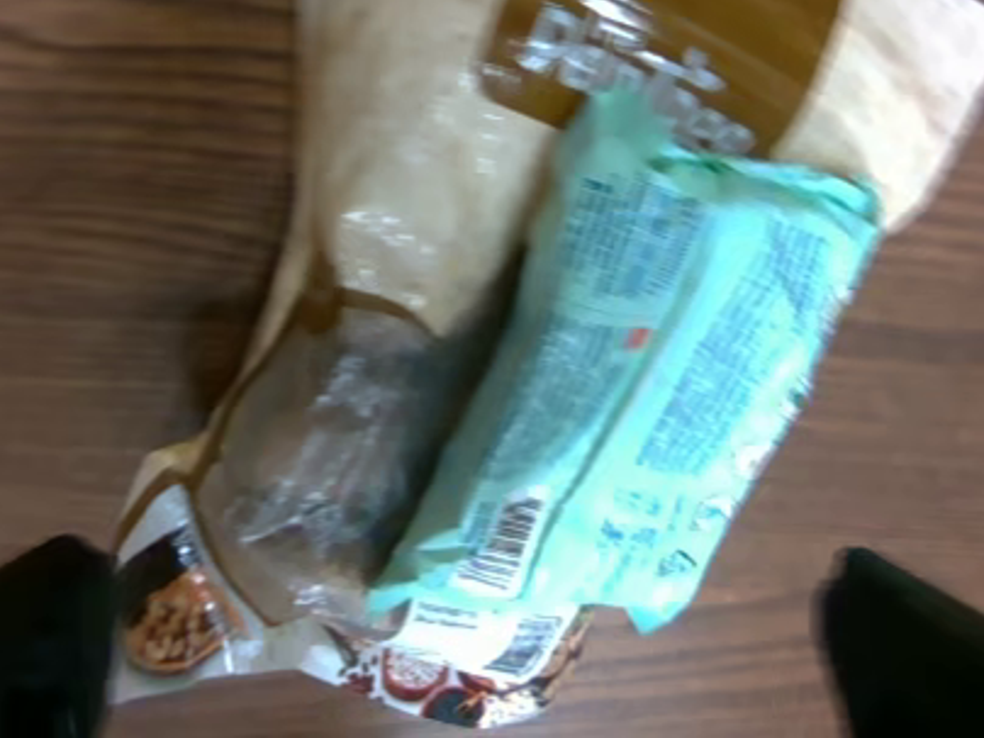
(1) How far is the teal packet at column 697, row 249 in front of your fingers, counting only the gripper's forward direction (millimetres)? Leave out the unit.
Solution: 69
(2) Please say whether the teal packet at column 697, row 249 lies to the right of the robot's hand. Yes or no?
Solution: Yes
